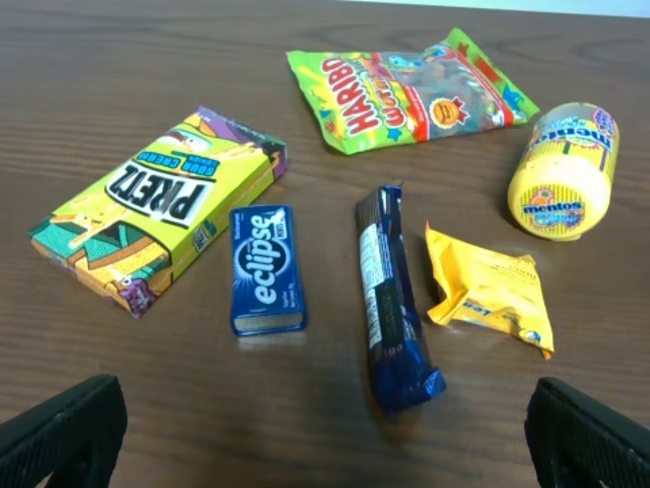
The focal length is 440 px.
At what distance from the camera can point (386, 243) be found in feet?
0.81

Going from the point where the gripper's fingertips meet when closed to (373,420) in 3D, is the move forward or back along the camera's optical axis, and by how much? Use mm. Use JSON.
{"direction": "forward", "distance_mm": 118}

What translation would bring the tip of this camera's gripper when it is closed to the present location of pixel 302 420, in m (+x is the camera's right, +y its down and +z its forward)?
(-0.009, 0.052, 0.117)

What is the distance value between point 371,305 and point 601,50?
44.3 cm

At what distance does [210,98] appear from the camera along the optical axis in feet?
1.28

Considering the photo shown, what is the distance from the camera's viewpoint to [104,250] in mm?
240

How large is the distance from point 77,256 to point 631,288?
0.33 m

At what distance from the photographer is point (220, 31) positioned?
0.47 metres

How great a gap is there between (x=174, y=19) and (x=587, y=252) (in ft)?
1.55

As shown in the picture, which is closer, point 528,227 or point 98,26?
point 528,227

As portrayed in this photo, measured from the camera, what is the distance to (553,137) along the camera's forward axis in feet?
0.92

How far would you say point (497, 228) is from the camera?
0.30 m

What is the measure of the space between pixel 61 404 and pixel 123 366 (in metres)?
0.17

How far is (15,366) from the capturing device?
224 millimetres

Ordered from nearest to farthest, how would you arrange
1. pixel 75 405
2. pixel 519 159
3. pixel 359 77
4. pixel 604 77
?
pixel 75 405, pixel 519 159, pixel 359 77, pixel 604 77

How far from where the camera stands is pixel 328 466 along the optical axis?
0.652ft

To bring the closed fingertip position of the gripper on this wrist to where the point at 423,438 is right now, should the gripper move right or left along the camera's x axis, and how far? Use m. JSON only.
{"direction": "right", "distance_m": 0.048}

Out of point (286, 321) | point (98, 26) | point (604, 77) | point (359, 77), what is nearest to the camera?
point (286, 321)

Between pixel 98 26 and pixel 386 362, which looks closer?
pixel 386 362

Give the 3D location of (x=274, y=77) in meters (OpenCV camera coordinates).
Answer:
(-0.048, -0.157, 0.416)

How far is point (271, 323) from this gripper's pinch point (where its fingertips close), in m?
0.14

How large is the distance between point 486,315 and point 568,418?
0.15 m

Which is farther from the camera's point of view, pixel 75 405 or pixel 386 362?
pixel 386 362

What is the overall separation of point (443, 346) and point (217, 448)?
127 mm

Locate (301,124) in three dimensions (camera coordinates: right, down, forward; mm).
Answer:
(-20, -100, 368)

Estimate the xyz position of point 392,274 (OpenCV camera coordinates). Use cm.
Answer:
(3.5, 1.6, 23.4)

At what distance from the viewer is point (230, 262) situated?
0.27m
